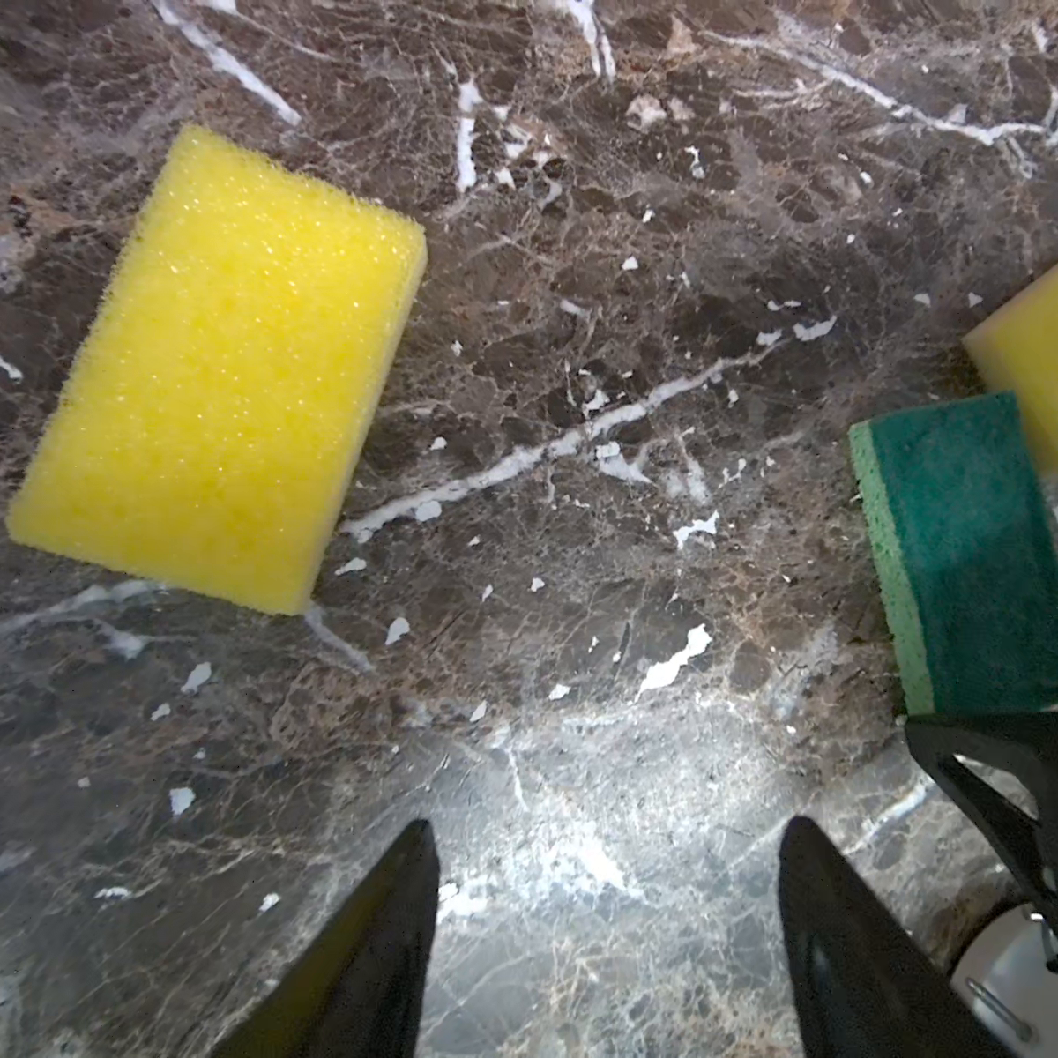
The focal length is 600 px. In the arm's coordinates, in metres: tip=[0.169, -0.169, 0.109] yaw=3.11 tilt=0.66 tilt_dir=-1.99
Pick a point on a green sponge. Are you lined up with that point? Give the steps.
Green sponge: at (958, 531)
Spot straight below the gripper: (505, 726)
Offset right in the picture ≈ 0.163 m
Offset up in the picture ≈ 0.061 m
Picture right, in the arm's axes = (cos(yaw), sin(yaw)) = (cos(3.11), sin(3.11)) = (-1.000, 0.032)
Picture up, in the arm's axes = (-sin(yaw), cos(yaw)) = (-0.032, -1.000)
Move = offset right × picture right + offset up × picture up = 0.163 × (-1.000, 0.032) + 0.061 × (-0.032, -1.000) = (-0.165, -0.056) m
Target = tip + move = (0.169, -0.169) + (-0.165, -0.056) = (0.004, -0.225) m
Distance to move = √((-0.165)² + (-0.056)²) = 0.174 m
Lined up (within 0.02 m)? 0.174 ≥ 0.02, so no
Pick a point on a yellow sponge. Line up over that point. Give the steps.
Yellow sponge: at (189, 475)
Spot straight below the gripper: (505, 726)
Offset right in the picture ≈ -0.087 m
Offset up in the picture ≈ 0.067 m
Picture right, in the arm's axes = (cos(yaw), sin(yaw)) = (cos(3.11), sin(3.11)) = (-1.000, 0.032)
Picture up, in the arm's axes = (-sin(yaw), cos(yaw)) = (-0.032, -1.000)
Move = offset right × picture right + offset up × picture up = -0.087 × (-1.000, 0.032) + 0.067 × (-0.032, -1.000) = (0.085, -0.070) m
Target = tip + move = (0.169, -0.169) + (0.085, -0.070) = (0.254, -0.239) m
Distance to move = √(0.085² + (-0.070)²) = 0.110 m
Lined up before moving (within 0.02 m)? 0.110 ≥ 0.02, so no
